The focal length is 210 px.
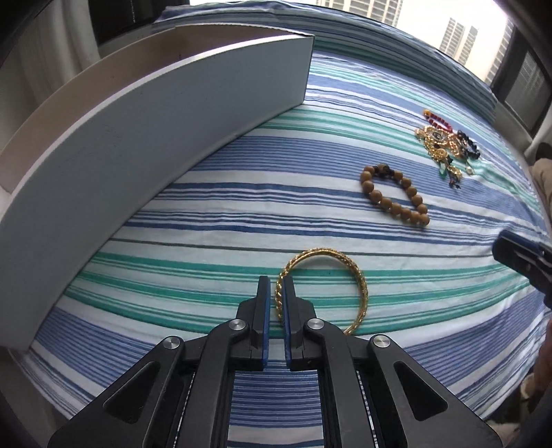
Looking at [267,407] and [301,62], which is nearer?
[267,407]

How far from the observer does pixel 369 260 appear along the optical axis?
149 millimetres

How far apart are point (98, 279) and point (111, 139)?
110mm

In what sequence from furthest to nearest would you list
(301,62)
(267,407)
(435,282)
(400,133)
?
(400,133)
(301,62)
(435,282)
(267,407)

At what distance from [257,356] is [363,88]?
397 millimetres

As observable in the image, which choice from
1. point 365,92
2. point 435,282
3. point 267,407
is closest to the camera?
point 267,407

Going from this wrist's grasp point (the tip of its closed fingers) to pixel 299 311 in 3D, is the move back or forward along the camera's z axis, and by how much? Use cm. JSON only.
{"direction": "back", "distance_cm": 4.7}

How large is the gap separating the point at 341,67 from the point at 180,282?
0.468 m

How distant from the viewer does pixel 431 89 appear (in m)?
0.377

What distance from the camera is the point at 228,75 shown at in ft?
0.440

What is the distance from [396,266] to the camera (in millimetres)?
147

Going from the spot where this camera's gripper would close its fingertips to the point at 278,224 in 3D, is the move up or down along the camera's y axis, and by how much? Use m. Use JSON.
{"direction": "up", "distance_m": 0.037}

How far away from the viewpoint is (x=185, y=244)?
145 millimetres

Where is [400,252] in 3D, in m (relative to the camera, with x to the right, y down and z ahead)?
(0.103, 0.020, 0.153)

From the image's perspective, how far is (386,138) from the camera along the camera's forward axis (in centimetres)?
22.3

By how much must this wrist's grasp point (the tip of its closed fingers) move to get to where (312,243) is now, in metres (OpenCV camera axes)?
(0.028, -0.023, 0.022)

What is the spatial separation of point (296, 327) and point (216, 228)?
0.332 ft

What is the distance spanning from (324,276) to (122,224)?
6.61 inches

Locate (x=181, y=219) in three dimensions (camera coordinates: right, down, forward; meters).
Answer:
(-0.072, -0.007, 0.154)

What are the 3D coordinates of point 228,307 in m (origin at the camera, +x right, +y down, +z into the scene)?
(-0.029, 0.051, 0.128)

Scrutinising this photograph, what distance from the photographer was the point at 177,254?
0.142 metres

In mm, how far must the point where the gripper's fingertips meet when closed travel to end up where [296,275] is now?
18

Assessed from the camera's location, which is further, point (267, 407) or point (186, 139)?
point (186, 139)

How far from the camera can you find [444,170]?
205 mm

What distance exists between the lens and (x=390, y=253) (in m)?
0.152

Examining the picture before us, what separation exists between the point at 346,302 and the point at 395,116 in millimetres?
285

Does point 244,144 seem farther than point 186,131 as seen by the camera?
Yes
